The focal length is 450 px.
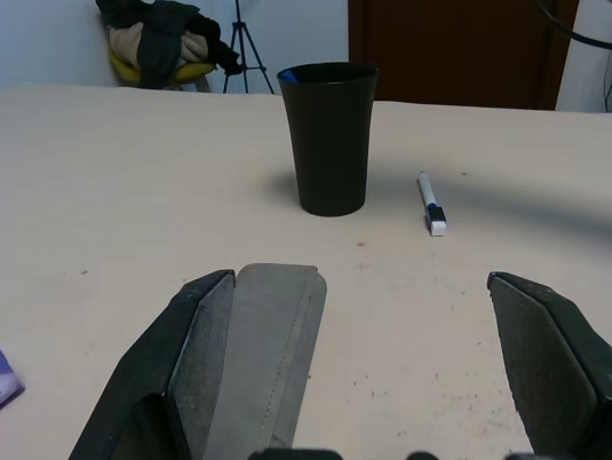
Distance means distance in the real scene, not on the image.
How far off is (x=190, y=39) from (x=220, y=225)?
4.642 feet

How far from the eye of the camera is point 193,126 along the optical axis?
0.66 m

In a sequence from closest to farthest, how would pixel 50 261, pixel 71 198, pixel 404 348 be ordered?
pixel 404 348 < pixel 50 261 < pixel 71 198

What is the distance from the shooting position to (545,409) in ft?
0.28

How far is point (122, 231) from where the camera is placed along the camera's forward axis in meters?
0.40

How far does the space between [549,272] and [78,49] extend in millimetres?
1732

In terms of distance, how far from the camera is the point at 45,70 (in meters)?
1.49

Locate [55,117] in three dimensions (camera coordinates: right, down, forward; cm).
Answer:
(-42.1, -18.9, 76.9)

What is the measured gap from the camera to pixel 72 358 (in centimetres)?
26.5

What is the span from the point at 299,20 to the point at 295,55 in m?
0.17

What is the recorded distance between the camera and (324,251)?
1.135 feet

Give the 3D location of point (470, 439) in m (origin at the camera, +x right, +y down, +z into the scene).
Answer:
(0.075, 0.096, 0.199)

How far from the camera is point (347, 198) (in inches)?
15.20

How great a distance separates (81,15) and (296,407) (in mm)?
1767

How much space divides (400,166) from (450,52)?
1730 mm

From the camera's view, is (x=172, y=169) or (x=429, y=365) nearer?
(x=429, y=365)

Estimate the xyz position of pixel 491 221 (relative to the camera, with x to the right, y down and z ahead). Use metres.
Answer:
(0.154, -0.007, 0.367)

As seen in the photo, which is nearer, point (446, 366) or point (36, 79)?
point (446, 366)

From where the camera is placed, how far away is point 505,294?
0.11 metres

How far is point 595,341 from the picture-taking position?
8.1 cm

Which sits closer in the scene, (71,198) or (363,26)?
(71,198)

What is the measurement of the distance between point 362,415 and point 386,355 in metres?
0.04

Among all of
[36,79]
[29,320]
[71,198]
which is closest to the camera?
[29,320]
